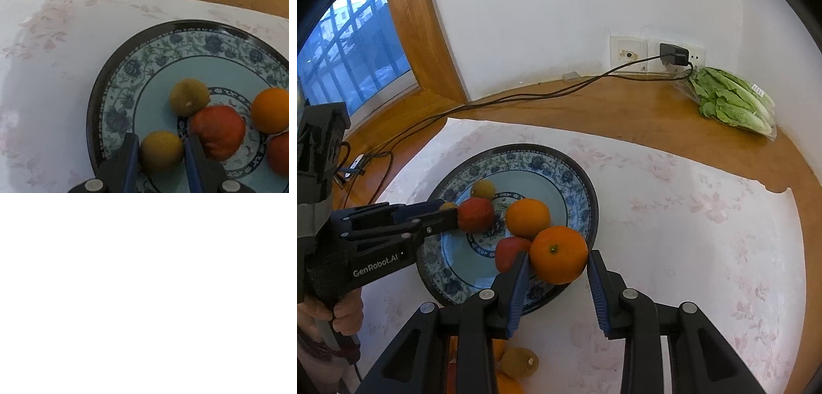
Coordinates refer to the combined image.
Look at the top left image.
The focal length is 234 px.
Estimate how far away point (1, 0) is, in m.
0.193
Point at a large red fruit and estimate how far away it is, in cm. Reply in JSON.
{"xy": [218, 131], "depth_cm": 12.1}
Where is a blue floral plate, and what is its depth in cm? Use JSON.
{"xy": [199, 40], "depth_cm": 18.5}
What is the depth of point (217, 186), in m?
0.079
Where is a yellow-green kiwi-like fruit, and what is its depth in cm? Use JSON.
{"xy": [162, 150], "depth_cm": 11.5}
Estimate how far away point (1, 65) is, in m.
0.150
